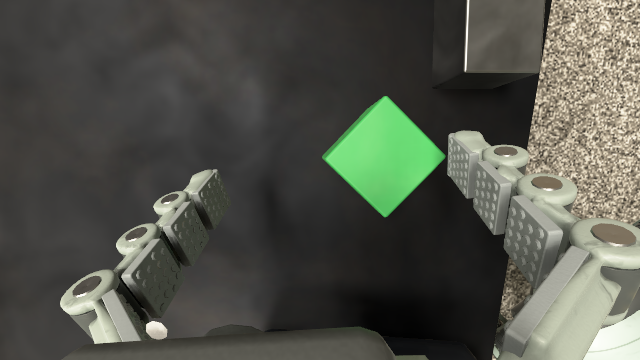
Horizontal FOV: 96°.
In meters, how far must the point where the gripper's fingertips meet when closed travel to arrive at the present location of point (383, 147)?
0.047

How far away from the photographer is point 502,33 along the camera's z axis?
0.178 meters

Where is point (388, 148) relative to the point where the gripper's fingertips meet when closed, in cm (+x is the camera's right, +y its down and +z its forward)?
(3.7, -1.5, 2.9)

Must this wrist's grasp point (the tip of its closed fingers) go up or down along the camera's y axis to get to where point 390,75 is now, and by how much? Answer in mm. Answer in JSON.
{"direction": "up", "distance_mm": 78}

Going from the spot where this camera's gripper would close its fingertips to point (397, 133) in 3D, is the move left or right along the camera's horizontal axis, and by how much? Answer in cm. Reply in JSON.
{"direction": "right", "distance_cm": 4.2}

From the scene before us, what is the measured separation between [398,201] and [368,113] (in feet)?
0.191

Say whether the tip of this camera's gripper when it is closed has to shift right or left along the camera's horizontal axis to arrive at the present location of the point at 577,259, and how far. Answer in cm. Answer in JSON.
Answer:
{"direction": "right", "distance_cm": 5.3}

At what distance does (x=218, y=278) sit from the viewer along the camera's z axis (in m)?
0.241

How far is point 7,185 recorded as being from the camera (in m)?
0.228

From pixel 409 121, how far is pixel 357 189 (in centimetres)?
5.3

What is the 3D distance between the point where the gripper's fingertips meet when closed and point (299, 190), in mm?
89

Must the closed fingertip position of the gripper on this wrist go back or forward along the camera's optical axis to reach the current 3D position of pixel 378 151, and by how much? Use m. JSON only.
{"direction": "forward", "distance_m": 0.029}

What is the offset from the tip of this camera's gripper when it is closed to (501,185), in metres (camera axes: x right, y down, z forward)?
(0.054, 0.006, -0.055)

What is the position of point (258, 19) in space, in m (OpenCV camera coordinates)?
(-0.047, -0.123, 0.221)

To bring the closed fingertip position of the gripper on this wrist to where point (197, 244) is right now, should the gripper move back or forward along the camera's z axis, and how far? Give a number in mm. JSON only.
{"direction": "back", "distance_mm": 24}

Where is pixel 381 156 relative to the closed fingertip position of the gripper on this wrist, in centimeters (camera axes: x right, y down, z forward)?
(3.3, -1.0, 3.0)

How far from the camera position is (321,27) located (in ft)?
0.731

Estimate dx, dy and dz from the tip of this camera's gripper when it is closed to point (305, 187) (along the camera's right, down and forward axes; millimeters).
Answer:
(-17, 11, 86)

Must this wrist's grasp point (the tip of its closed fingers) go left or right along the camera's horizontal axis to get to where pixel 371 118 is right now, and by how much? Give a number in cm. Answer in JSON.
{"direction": "right", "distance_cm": 2.6}

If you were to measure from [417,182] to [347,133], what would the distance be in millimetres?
54
